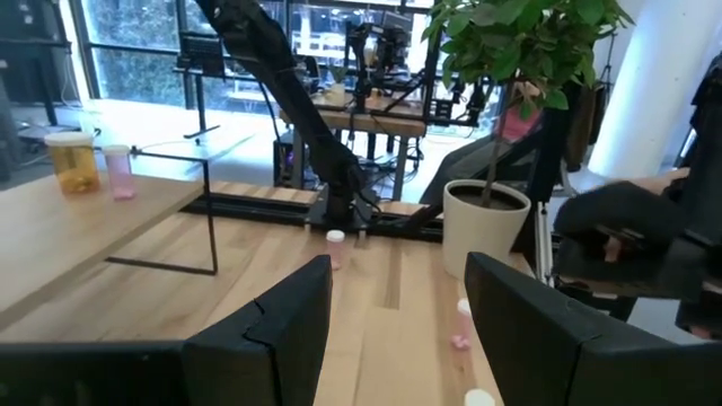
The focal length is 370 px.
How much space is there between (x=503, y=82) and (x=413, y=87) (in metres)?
2.004

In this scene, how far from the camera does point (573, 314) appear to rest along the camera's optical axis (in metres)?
0.068

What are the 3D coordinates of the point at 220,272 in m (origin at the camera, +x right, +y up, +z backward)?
(-0.222, -0.102, -0.561)

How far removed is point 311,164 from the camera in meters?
0.663

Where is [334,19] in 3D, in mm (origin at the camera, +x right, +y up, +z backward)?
(-317, 1958, -3811)

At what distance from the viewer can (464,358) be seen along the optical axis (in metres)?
0.442

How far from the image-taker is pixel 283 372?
64mm

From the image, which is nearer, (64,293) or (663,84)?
(64,293)

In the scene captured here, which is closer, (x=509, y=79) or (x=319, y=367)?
(x=319, y=367)

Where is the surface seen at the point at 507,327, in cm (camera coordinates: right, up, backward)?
(3.2, -2.7, -8.1)

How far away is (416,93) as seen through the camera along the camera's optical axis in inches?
94.19

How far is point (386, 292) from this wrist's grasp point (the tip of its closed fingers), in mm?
457

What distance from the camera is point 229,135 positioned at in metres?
3.983

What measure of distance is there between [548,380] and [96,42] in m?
5.286

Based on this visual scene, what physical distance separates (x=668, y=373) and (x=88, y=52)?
5369 mm

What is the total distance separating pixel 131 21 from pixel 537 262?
4.792 m

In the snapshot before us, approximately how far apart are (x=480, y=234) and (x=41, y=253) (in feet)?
1.677

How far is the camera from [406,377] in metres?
0.410

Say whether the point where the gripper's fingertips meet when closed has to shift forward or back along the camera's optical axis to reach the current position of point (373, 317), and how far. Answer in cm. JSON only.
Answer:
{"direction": "forward", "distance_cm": 38.8}

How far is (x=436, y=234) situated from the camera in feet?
2.316

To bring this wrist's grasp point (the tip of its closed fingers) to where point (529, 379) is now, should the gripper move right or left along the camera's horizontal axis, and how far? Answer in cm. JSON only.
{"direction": "right", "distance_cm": 2.3}

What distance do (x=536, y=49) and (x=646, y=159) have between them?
4.195 metres

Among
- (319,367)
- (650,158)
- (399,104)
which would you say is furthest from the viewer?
(650,158)

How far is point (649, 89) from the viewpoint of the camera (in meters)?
3.424

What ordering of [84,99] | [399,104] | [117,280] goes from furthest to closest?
[84,99]
[399,104]
[117,280]

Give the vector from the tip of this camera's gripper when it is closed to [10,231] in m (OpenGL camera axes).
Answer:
(-0.345, -0.005, -0.233)

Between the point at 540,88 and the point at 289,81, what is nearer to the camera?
the point at 540,88
